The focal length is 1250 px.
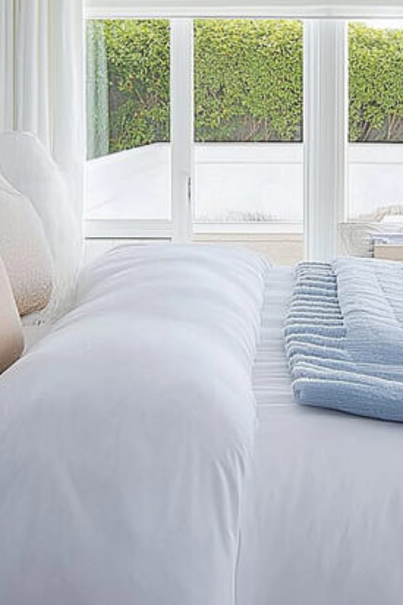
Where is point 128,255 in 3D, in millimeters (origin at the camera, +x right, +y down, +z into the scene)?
(-179, -117, 3108)

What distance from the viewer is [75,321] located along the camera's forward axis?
7.45 ft

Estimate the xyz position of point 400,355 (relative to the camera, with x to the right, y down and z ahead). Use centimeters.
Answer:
(33, 9, 210)

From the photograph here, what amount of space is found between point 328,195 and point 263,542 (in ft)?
10.9

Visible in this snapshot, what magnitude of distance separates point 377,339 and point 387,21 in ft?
9.64

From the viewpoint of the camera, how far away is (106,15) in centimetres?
486

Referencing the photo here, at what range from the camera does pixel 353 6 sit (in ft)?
15.6

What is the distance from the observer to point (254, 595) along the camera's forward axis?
171 centimetres

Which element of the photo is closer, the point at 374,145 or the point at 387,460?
the point at 387,460

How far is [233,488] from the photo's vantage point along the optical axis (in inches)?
67.8

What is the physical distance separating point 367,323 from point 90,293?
71 cm

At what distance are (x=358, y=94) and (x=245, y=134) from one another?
0.48m

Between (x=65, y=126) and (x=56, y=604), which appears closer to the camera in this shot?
(x=56, y=604)

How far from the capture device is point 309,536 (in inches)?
68.2

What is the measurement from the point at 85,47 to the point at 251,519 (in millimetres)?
3443

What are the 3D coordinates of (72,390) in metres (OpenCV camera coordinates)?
(-0.18, 0.12, 1.81)

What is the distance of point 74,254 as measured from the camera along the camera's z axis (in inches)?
133

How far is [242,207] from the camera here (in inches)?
197

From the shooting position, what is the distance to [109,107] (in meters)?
4.98

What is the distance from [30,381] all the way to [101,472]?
20 centimetres
